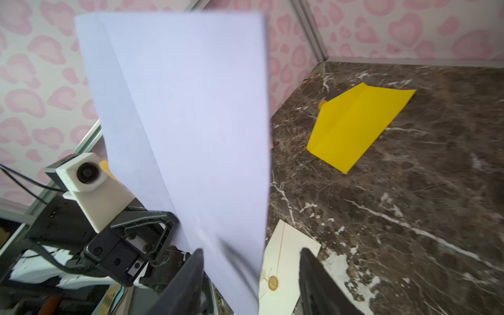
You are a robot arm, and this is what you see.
**find the forward offset of the gold seal seen at (273,280) from the fingertips along the gripper's pointing direction
I need it in metres.**
0.162 metres

**Compute the lateral displacement of the gold seal seen at (273,280) from the center of the fingertips. I need it in metres.**
right: 0.048 metres

